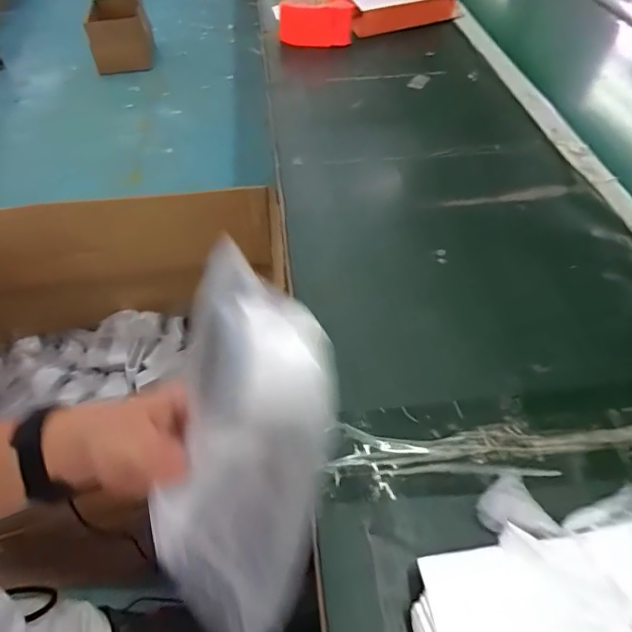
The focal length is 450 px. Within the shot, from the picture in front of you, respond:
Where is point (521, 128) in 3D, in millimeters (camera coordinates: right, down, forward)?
(310, -290, 678)

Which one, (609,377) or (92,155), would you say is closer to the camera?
(609,377)

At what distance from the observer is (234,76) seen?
2.149m

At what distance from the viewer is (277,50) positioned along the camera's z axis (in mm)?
843

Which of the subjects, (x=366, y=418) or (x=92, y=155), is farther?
(x=92, y=155)

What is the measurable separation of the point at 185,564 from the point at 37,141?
2.191 m

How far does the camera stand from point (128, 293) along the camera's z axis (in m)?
0.941

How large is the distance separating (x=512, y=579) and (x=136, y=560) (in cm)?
53.2

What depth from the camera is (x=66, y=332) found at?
98.0 cm

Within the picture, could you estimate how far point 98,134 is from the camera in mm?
1916

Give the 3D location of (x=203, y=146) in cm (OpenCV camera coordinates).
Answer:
(-50.5, -76.4, 190.1)

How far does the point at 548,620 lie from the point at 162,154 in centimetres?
194.6

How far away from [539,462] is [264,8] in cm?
101.0

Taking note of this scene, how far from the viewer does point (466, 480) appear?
1.308 ft

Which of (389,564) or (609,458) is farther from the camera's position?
(609,458)

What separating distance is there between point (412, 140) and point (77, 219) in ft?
1.934

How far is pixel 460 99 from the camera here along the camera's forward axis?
0.732 meters

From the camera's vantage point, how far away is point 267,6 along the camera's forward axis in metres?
0.926

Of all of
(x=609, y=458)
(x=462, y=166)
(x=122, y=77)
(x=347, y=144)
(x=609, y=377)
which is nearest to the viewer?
(x=609, y=458)

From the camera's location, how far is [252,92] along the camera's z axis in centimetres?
198.8

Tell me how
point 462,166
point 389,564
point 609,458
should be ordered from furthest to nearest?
point 462,166 → point 609,458 → point 389,564

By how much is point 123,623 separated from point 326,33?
0.924 meters

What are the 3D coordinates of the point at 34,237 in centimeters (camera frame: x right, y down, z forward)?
(-50.6, -14.5, 76.5)
